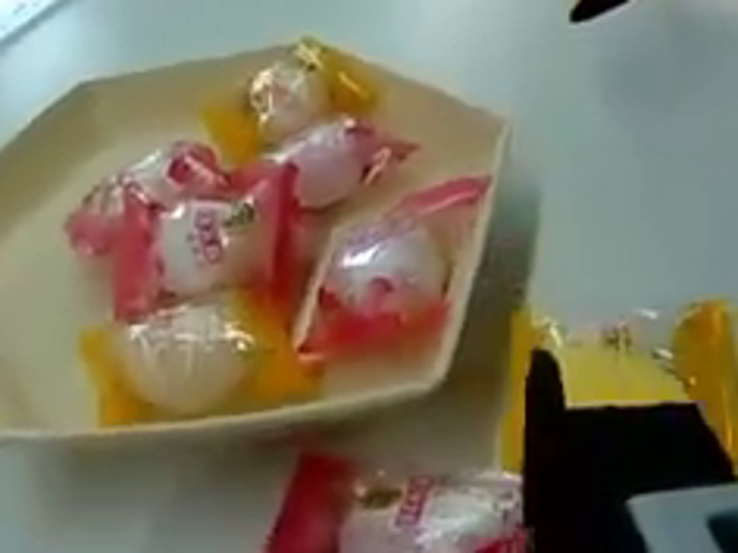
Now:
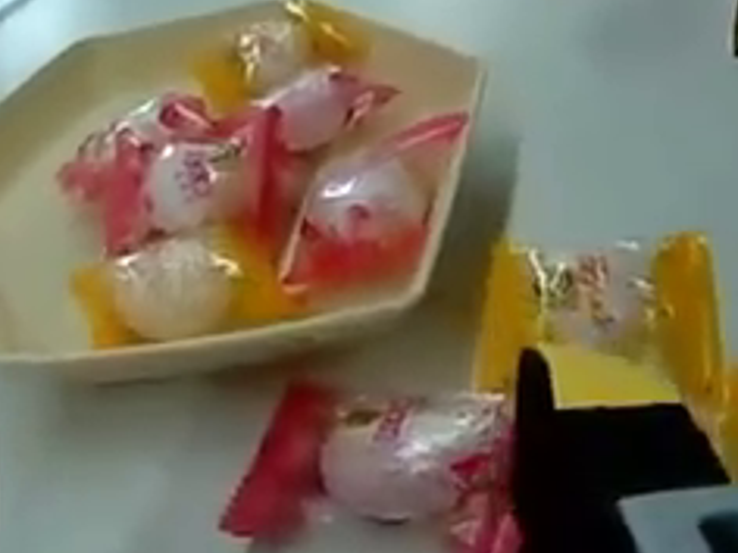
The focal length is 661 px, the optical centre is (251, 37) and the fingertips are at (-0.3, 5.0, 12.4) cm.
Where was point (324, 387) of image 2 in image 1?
[341, 460]
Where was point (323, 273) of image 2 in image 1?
[341, 342]
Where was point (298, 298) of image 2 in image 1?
[314, 369]
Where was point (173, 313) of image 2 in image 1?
[184, 387]
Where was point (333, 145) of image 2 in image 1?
[349, 201]
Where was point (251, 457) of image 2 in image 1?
[266, 536]
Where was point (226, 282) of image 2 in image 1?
[239, 356]
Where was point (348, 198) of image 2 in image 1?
[369, 269]
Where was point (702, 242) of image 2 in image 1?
[726, 310]
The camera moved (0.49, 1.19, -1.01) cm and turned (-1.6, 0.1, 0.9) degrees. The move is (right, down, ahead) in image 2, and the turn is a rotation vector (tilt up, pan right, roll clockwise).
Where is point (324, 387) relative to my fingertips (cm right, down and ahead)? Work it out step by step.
Same point in image 1: (341, 460)
Lens distortion: too large to triangulate
Estimated depth ≈ 15.9 cm
Right of the camera ≈ 2.0 cm
Down from the camera ≈ 9.4 cm
Offset = (right, down, depth) − fingertips = (2.0, 9.4, 15.9) − (-0.3, 5.0, 12.4) = (2.3, 4.4, 3.5) cm
Would the fingertips close on that exact spot? no
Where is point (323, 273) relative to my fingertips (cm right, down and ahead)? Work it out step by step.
Same point in image 1: (341, 342)
Lens distortion: too large to triangulate
Estimated depth ≈ 17.7 cm
Right of the camera ≈ 2.0 cm
Down from the camera ≈ 6.6 cm
Offset = (right, down, depth) − fingertips = (2.0, 6.6, 17.7) − (-0.3, 5.0, 12.4) = (2.3, 1.6, 5.3) cm
Would the fingertips close on that exact spot? no
